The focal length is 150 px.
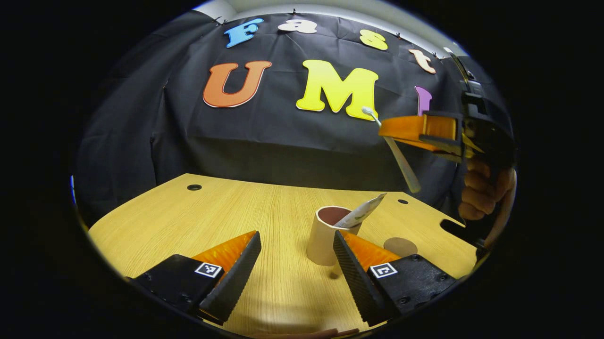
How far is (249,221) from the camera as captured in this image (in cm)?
30.9

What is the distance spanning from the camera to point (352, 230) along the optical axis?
18.3 cm

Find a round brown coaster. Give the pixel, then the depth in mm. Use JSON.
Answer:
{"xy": [400, 246], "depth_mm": 249}

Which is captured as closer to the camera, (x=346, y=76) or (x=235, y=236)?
(x=235, y=236)

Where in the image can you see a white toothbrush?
[398,158]

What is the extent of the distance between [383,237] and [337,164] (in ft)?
1.23

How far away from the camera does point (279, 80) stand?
0.50 m

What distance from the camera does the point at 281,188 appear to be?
0.56m

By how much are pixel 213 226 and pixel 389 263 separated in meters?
0.31

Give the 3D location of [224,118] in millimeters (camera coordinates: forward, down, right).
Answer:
(508, -246, -300)

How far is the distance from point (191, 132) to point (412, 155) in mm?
1021

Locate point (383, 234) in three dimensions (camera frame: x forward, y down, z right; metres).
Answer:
(0.302, 0.171, 0.204)

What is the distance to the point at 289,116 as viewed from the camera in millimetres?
532

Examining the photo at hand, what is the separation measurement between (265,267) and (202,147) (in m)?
0.56

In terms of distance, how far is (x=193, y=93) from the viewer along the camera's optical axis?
453 millimetres

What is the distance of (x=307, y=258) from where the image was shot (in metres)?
0.22

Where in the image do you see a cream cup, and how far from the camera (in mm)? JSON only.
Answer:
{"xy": [322, 238], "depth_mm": 194}

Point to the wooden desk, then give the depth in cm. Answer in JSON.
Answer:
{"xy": [236, 217], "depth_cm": 31.2}

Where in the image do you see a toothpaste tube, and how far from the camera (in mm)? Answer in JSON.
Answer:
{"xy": [362, 213], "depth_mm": 164}

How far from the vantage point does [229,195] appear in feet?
1.38

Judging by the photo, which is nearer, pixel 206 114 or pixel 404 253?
pixel 404 253

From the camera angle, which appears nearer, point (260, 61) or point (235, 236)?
point (235, 236)
